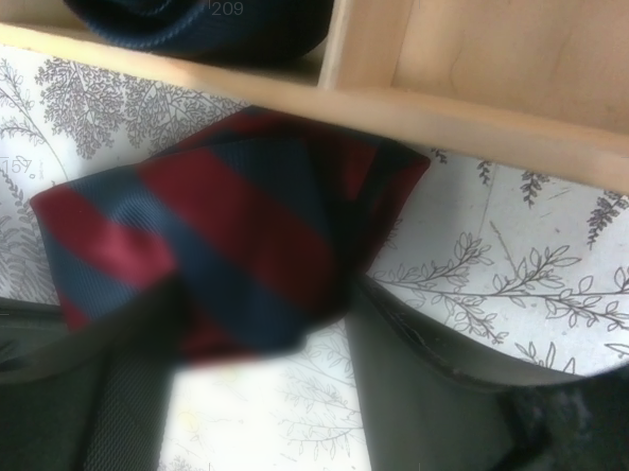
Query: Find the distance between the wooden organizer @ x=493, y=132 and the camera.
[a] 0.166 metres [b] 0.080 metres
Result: b
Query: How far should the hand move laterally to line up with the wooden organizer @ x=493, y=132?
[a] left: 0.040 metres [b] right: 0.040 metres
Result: b
